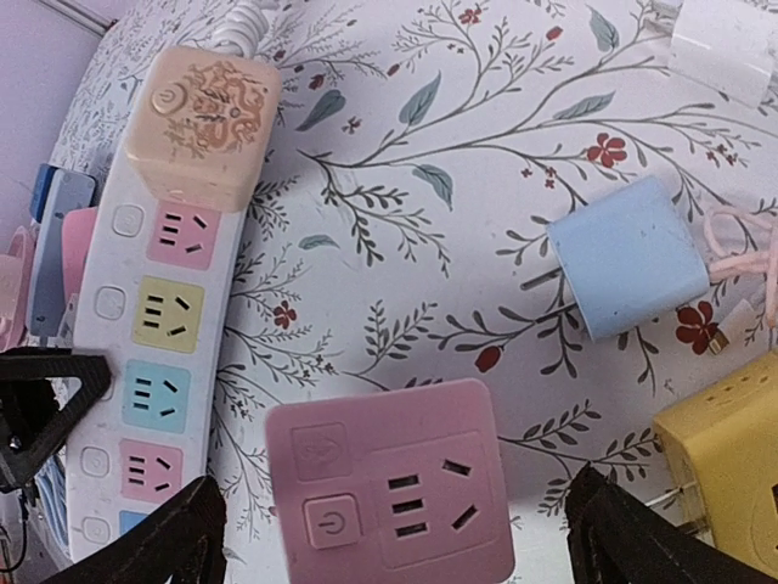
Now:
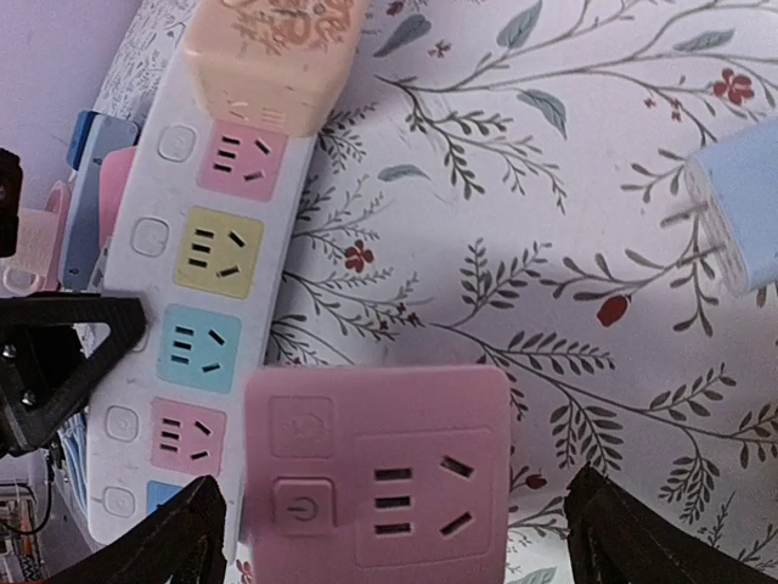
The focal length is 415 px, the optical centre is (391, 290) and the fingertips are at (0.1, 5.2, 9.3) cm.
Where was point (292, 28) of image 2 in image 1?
[212, 132]
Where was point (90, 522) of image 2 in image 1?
[71, 551]
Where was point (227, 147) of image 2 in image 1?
[171, 223]
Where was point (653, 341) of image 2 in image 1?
[523, 383]
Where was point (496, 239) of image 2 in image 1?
[393, 300]
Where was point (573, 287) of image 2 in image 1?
[454, 340]
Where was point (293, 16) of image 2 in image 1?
[213, 121]
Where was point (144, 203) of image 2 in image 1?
[103, 274]
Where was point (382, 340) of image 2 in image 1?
[305, 385]
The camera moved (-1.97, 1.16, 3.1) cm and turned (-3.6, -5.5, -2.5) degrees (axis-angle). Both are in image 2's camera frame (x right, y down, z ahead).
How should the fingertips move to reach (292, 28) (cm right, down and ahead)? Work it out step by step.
Same point in image 1: (212, 132)
Lens distortion: too large to triangulate
Estimated depth ~ 10.7 cm
Right of the camera ~ -3.0 cm
Down from the camera ~ -8.0 cm
Offset = (right, down, depth) - fingertips = (-3.0, -8.0, 10.7) - (0.1, 5.2, 9.3) = (-3.1, -13.2, 1.4) cm
If I closed now, would that point be between the fingertips? no
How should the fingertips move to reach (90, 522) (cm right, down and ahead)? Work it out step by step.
Same point in image 1: (71, 551)
Lens distortion: too large to triangulate
Estimated depth ~ 14.2 cm
Right of the camera ~ -14.6 cm
Down from the camera ~ 11.3 cm
Offset = (right, down, depth) - fingertips = (-14.6, 11.3, 14.2) - (0.1, 5.2, 9.3) = (-14.7, 6.1, 4.9) cm
If I closed now, would that point be between the fingertips? no
